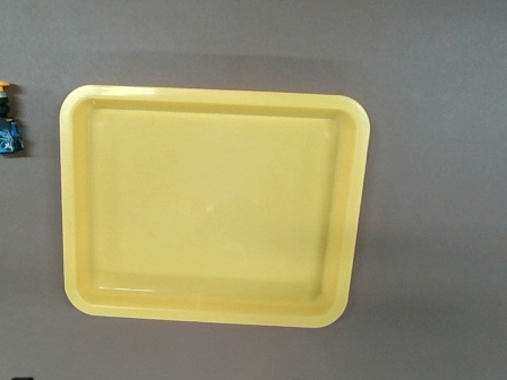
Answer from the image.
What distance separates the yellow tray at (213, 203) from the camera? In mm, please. 519 mm
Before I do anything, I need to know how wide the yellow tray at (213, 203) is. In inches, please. 13.3 in
